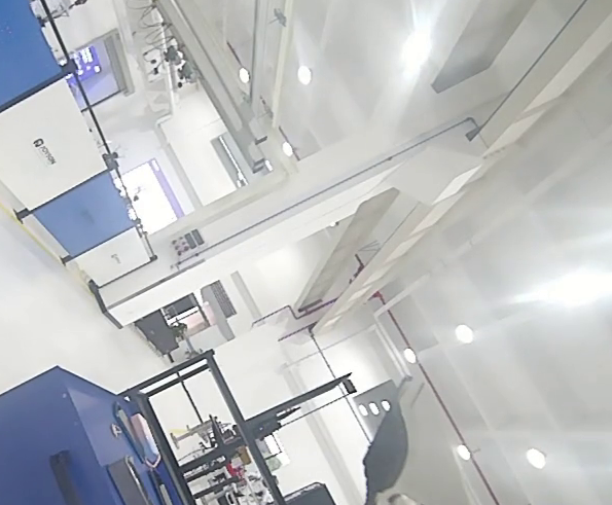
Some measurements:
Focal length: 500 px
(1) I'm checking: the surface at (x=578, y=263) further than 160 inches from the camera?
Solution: Yes
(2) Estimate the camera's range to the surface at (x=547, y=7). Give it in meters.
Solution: 5.671 meters
